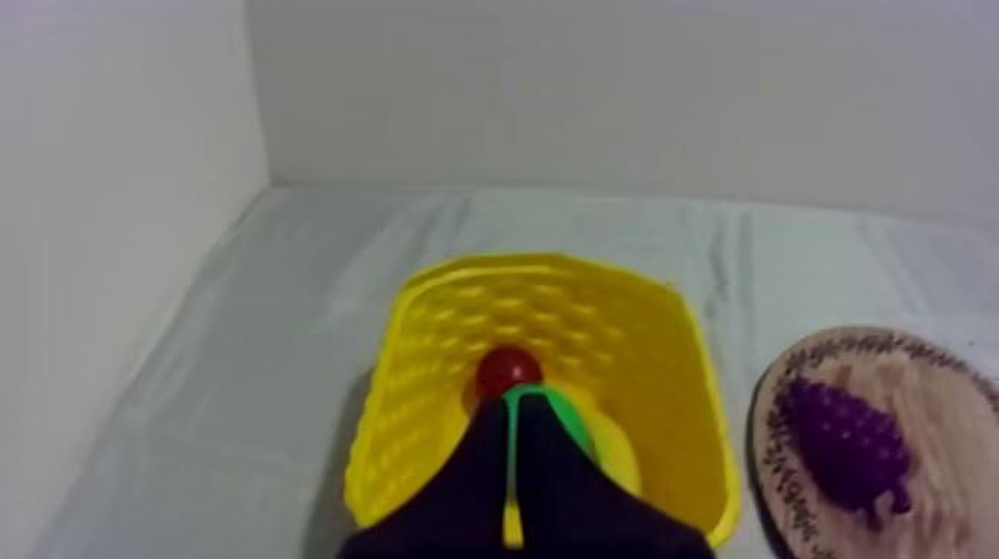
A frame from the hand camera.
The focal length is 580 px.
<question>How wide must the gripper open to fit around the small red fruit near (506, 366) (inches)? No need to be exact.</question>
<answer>2 inches</answer>
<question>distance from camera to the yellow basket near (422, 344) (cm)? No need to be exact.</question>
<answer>39 centimeters</answer>
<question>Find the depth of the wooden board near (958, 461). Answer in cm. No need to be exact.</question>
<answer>36 centimeters</answer>
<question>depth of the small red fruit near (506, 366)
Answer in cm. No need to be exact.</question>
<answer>41 centimeters</answer>
